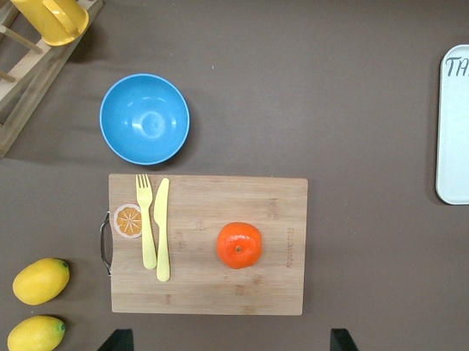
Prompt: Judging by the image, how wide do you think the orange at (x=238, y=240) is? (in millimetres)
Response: roughly 69 millimetres

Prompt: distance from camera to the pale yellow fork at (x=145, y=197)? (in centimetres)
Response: roughly 54.8 centimetres

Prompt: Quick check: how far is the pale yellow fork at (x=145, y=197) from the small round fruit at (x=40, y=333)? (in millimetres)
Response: roughly 274 millimetres

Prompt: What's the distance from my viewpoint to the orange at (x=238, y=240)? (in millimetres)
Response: roughly 509 millimetres

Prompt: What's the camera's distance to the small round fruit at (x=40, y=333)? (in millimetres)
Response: roughly 531 millimetres

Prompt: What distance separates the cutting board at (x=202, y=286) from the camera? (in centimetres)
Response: roughly 57.3 centimetres

